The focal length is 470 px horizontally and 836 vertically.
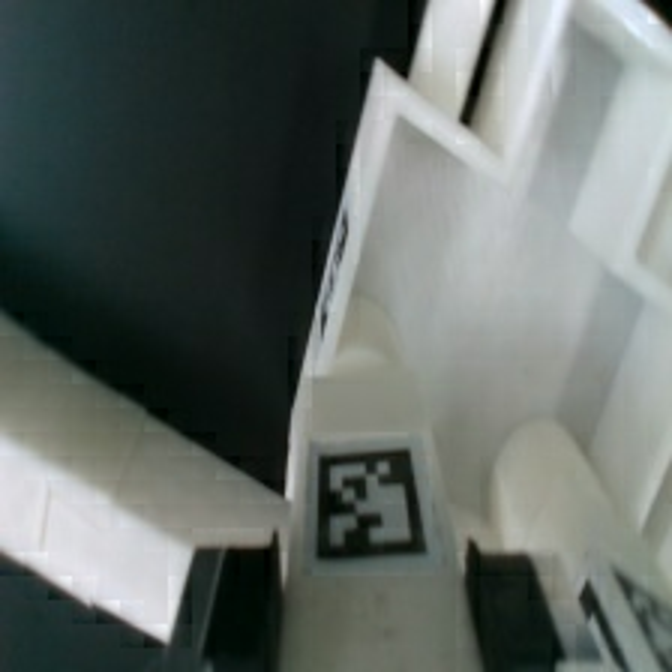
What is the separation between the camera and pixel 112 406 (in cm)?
15.3

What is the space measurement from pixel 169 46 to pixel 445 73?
7.8 cm

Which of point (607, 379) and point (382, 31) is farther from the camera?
point (607, 379)

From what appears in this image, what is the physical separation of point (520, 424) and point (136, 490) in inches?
4.88

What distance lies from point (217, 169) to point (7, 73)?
60mm

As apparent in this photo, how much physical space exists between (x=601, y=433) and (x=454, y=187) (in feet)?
0.237

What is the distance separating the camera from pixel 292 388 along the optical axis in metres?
0.160

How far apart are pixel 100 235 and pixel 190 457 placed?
48mm

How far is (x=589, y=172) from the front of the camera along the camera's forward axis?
14.6cm

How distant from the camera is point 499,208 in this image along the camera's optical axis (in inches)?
5.79

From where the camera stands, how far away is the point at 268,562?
0.231 ft

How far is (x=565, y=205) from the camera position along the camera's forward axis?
14.8 centimetres

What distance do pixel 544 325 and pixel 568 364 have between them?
0.040ft

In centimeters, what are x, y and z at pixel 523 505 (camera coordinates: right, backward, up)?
(4.7, -12.4, -2.6)

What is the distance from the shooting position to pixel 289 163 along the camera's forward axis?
0.144m

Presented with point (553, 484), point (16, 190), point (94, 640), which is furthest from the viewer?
point (94, 640)

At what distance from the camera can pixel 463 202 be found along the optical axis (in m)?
0.146

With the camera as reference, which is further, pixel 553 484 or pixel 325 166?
pixel 325 166

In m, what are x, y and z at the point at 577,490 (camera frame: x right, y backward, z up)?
(0.058, -0.116, -0.022)

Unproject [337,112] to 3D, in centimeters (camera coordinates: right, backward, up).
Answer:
(-0.1, -14.1, 3.7)

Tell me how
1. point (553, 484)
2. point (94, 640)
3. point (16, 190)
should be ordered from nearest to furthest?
point (553, 484) < point (16, 190) < point (94, 640)

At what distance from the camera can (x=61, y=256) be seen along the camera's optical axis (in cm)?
14.7
